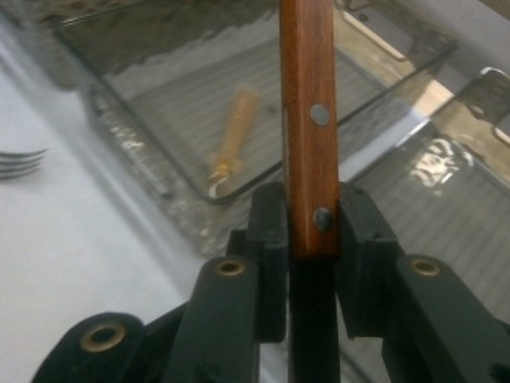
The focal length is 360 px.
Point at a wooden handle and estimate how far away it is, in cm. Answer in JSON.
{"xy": [308, 92], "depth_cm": 8.5}
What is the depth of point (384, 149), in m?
0.315
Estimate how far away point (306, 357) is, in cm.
7.7
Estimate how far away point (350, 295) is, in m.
0.075
